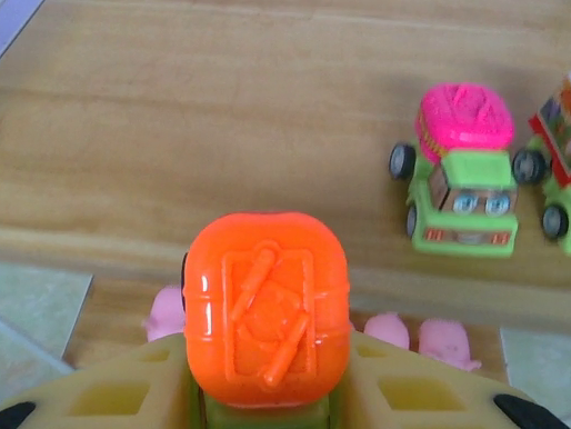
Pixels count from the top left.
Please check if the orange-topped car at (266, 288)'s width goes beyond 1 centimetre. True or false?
true
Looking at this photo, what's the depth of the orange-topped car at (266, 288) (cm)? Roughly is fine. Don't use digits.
six centimetres
